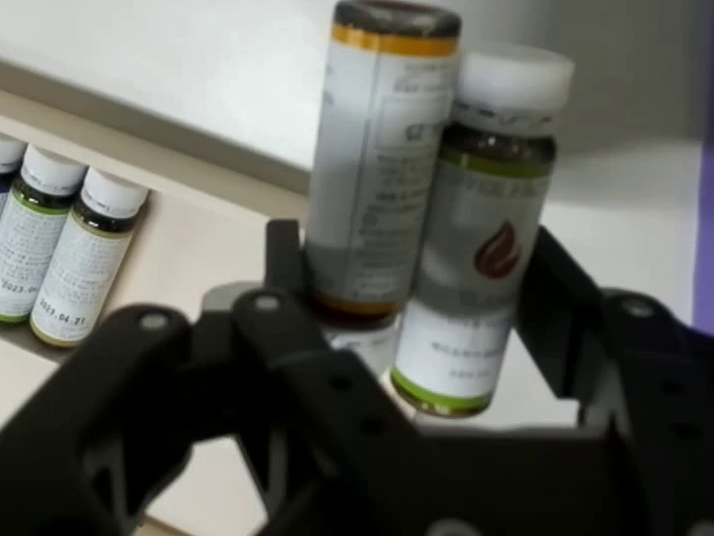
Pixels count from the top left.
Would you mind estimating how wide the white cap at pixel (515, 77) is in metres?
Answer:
0.021 m
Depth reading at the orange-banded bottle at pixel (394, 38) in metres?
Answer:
0.130 m
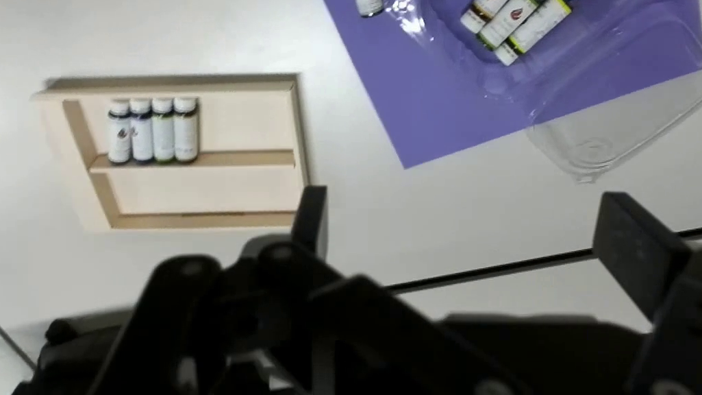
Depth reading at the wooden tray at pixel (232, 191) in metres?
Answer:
0.613 m
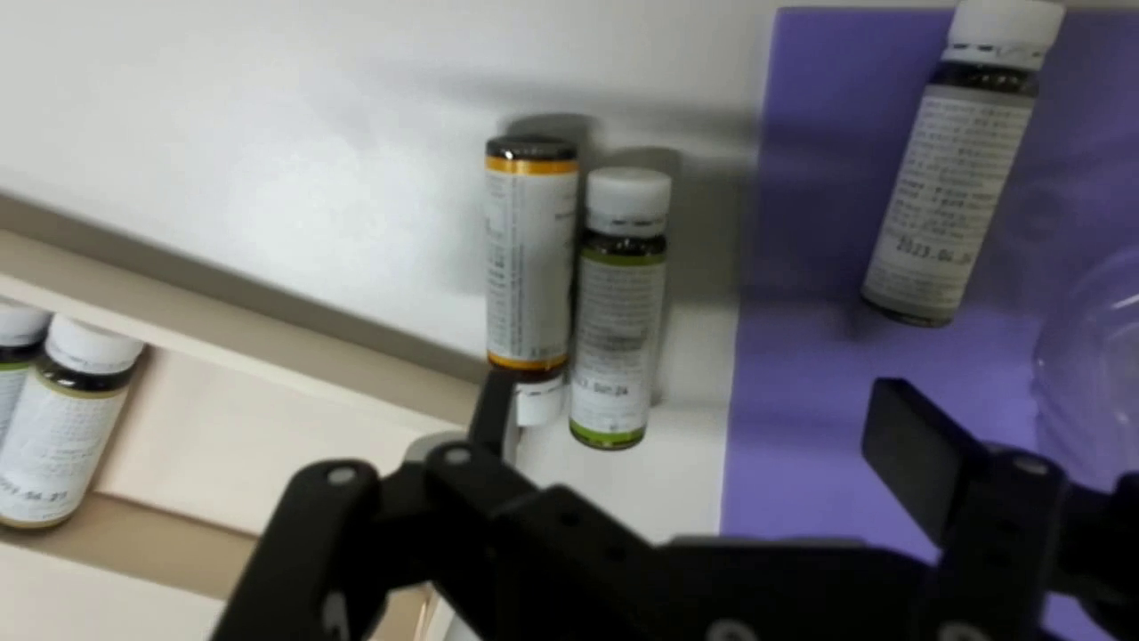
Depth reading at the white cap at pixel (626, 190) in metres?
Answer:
0.165 m
